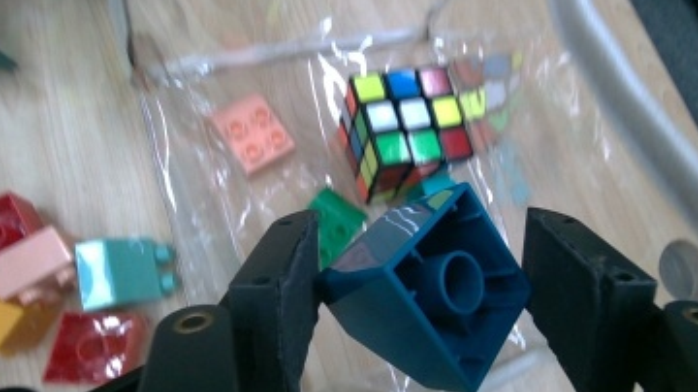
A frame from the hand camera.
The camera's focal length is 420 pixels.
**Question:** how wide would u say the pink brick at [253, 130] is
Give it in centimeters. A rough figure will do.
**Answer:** Somewhere near 3 cm.

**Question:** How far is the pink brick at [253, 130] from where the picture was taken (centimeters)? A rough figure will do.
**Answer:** About 24 cm.

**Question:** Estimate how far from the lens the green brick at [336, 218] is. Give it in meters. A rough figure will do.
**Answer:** Maybe 0.24 m.

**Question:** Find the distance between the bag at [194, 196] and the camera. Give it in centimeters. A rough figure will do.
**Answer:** Its depth is about 24 cm.

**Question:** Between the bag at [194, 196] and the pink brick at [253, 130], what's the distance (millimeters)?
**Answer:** approx 51 mm

